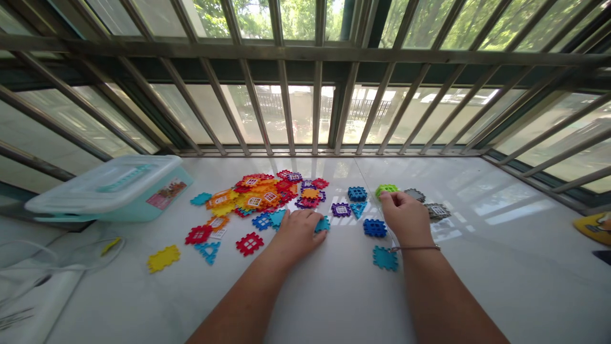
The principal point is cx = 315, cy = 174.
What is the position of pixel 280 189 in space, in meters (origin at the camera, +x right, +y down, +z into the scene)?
(-0.113, 0.063, 0.483)

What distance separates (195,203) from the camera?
0.447m

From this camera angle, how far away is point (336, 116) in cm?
56.8

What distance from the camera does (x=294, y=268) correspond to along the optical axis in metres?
0.261

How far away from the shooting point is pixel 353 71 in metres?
0.409

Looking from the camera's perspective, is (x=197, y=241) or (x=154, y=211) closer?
(x=197, y=241)

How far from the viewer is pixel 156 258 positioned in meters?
0.327

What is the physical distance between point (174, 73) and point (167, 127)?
0.347 metres

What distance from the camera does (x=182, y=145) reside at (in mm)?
703

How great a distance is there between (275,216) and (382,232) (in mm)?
286

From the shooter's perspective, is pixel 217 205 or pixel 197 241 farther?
pixel 217 205

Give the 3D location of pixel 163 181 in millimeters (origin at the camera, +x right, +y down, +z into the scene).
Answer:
(-415, 26, 403)

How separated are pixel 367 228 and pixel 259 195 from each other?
32.1cm

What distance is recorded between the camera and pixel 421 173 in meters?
0.818

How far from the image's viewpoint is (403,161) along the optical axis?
720mm

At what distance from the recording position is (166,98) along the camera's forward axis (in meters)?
1.399

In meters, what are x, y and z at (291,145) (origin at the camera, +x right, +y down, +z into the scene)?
(-0.099, -0.158, 0.616)

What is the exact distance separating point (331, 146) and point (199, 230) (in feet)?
1.973

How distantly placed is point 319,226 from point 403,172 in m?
0.668

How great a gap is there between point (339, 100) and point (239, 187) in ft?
1.707
